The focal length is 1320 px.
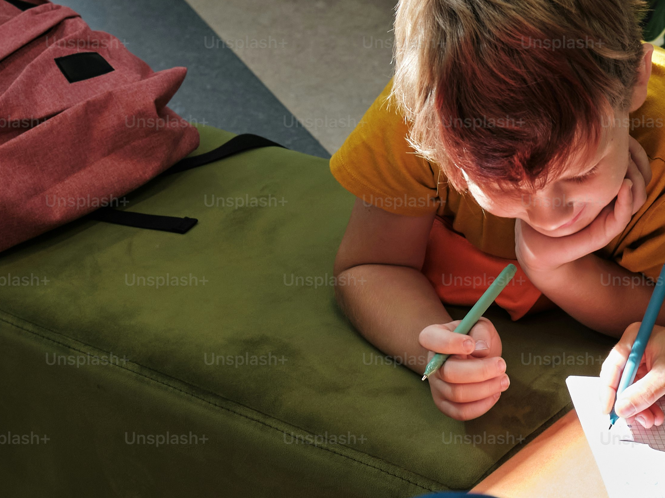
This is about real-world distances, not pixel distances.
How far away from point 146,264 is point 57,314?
0.12 m

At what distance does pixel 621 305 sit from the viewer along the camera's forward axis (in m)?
1.33

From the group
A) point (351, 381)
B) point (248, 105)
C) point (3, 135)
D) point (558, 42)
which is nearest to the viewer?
point (558, 42)

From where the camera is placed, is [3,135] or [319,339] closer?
[319,339]

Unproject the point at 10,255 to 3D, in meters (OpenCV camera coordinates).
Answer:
(-0.36, 0.00, 1.59)

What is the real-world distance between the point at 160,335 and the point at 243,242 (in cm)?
21

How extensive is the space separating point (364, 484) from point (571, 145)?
360mm

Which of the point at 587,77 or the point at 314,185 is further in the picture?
the point at 314,185

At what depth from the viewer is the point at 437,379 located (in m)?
1.24

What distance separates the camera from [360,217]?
140 centimetres

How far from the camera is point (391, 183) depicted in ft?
4.47

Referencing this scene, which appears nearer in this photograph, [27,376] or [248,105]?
[27,376]

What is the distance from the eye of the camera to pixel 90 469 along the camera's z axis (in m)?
1.51

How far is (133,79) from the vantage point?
1724mm

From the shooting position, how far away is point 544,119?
1.11 meters

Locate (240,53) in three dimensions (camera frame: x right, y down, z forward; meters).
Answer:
(-0.23, -0.49, 3.39)

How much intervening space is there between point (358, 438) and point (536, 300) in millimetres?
276

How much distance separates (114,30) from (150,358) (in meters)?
2.32

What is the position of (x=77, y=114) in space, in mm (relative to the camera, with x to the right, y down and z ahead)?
(-296, -161, 1622)

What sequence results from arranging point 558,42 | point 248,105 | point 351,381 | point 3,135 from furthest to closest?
point 248,105, point 3,135, point 351,381, point 558,42

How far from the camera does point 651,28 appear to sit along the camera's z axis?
9.12 ft

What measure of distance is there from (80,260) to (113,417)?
0.22 m

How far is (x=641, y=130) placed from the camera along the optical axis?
1.31m
